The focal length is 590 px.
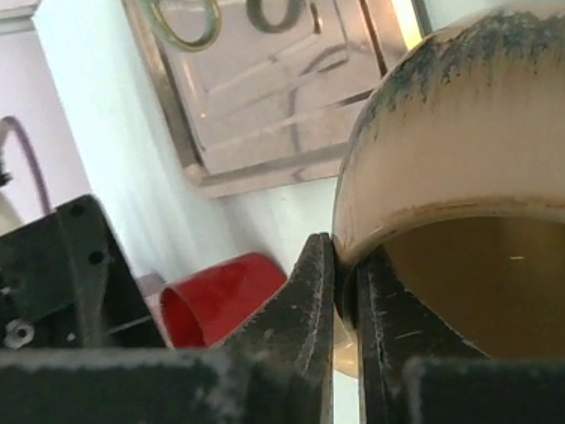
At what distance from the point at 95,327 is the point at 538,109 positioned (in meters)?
0.244

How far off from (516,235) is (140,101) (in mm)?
539

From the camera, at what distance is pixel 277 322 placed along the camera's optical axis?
3.62 inches

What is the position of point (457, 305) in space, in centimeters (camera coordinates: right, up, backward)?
(4.9, -2.6, -16.2)

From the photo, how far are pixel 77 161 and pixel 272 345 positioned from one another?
939mm

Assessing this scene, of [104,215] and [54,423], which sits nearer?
[54,423]

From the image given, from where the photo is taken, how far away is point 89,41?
71.4 centimetres

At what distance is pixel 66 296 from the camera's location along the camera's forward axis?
326 millimetres

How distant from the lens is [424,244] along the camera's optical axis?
6.34 inches

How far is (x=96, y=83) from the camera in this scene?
73.9 cm

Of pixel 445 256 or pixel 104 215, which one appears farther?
pixel 104 215

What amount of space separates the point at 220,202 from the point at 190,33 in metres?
0.155

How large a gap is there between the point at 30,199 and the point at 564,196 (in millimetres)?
924

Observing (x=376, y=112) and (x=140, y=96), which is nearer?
(x=376, y=112)

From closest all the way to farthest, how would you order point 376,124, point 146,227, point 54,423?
point 54,423, point 376,124, point 146,227

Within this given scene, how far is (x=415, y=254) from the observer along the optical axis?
160mm

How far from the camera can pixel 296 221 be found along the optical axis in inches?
18.07

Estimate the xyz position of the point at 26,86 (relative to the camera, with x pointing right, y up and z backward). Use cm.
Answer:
(-38.4, 19.0, -92.5)

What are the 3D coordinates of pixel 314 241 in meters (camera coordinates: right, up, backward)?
(0.008, -0.007, -0.138)

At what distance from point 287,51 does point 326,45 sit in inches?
1.71

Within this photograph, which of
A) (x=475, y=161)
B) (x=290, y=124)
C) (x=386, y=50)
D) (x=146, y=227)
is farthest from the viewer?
(x=146, y=227)

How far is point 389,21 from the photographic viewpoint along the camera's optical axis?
306mm

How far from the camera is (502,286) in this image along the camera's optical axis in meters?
0.164
